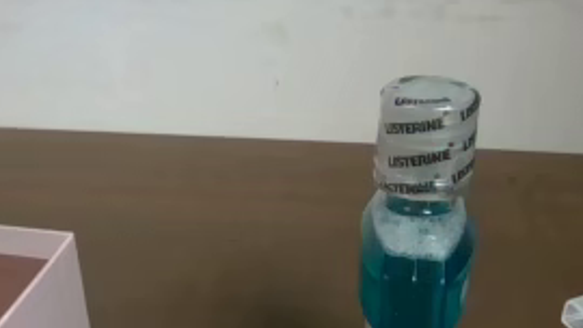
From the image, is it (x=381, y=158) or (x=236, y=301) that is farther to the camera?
(x=236, y=301)

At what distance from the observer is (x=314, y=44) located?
0.591 metres

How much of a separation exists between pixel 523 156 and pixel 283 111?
211 mm

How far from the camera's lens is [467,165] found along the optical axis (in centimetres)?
21.3

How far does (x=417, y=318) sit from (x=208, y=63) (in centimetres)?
42.7

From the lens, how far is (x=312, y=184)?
21.88 inches

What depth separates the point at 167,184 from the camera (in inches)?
21.83

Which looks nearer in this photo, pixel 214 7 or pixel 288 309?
pixel 288 309

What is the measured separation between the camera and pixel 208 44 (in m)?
0.601

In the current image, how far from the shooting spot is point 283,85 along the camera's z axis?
0.610m

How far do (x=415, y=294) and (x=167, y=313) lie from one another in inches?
8.72

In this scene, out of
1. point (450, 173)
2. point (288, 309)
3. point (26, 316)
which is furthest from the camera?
point (288, 309)

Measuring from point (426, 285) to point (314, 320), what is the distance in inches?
7.62

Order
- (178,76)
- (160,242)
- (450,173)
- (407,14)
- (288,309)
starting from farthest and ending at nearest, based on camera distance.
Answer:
1. (178,76)
2. (407,14)
3. (160,242)
4. (288,309)
5. (450,173)

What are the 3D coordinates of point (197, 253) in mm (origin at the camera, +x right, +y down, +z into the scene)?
(-62, 60, 461)

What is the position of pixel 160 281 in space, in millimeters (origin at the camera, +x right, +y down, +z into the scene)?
(-81, 73, 432)

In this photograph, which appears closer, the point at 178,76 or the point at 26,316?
the point at 26,316

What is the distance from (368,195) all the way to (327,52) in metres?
0.131

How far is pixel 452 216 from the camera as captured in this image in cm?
21.8

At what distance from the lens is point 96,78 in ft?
2.054

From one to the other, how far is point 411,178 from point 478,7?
389mm

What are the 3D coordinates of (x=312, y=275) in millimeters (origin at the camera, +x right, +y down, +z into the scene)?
(13, 71, 441)

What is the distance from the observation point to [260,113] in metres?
0.624
